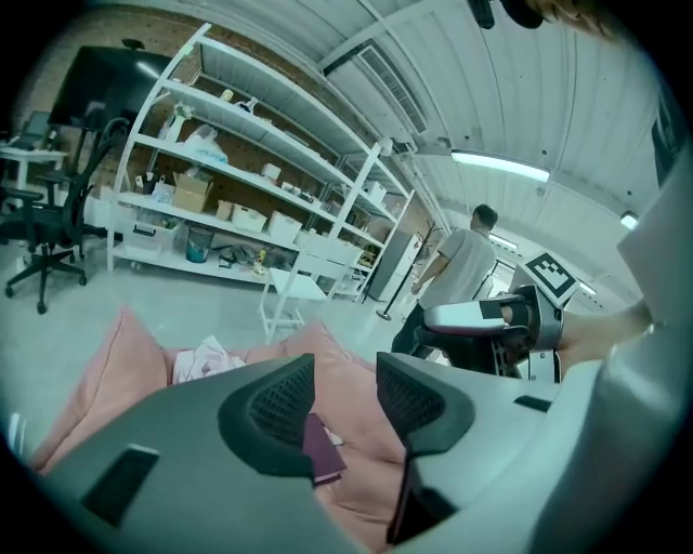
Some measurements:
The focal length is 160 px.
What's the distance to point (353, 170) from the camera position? Depth: 228.0 centimeters.
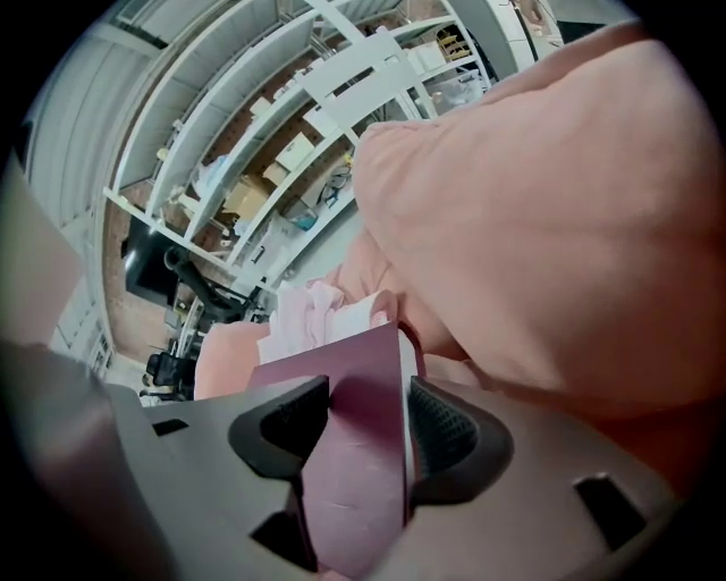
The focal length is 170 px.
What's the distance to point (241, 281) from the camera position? Depth: 216.7 centimeters.
